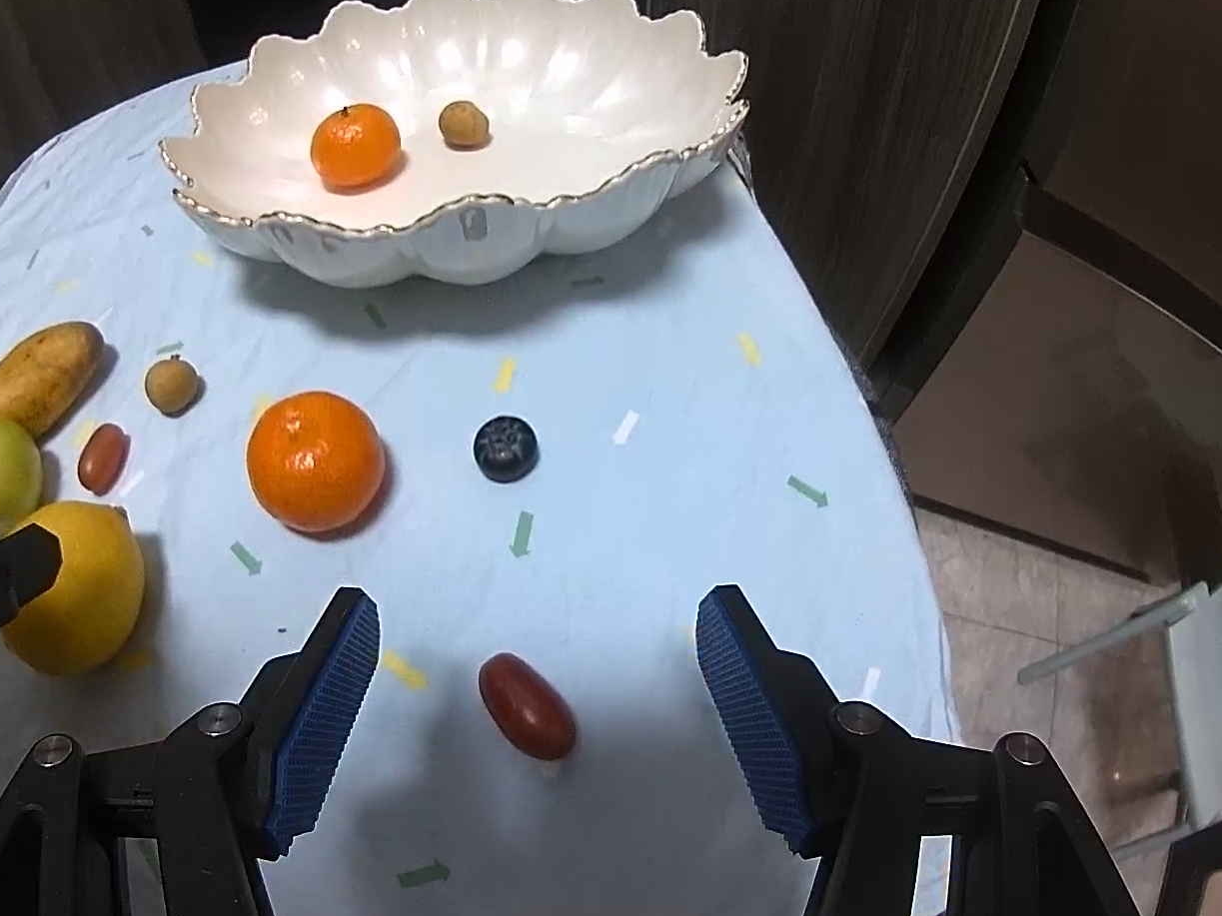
- What's the minimum gripper opening that fits around the blueberry?
- About 0.021 m
- Report the depth value at the blueberry.
- About 0.198 m
- What's the spatial distance between the blueberry @ (506, 450) and the red grape tomato @ (529, 706)?
- About 0.082 m
